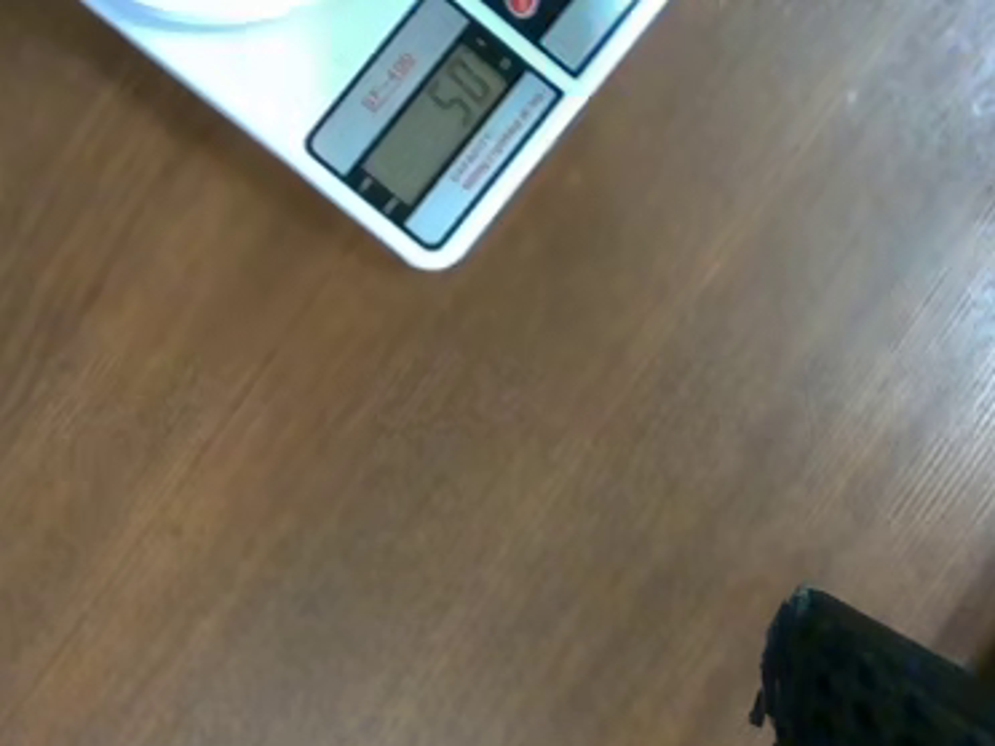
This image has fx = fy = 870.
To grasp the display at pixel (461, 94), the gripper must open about 2 cm.
